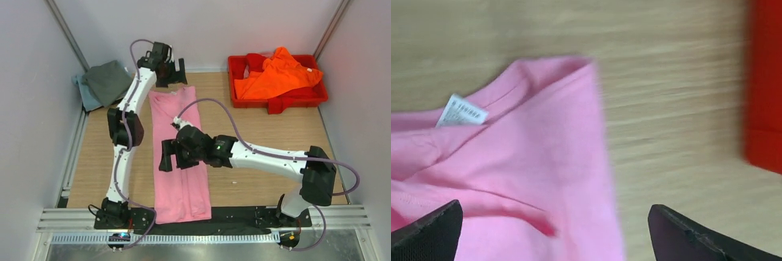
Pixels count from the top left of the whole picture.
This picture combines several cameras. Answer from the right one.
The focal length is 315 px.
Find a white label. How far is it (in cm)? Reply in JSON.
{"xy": [461, 112], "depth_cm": 24.1}
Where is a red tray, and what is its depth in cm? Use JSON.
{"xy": [780, 69], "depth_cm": 29.4}
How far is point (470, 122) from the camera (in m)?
0.24
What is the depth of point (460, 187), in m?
0.25
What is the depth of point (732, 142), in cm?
33.7
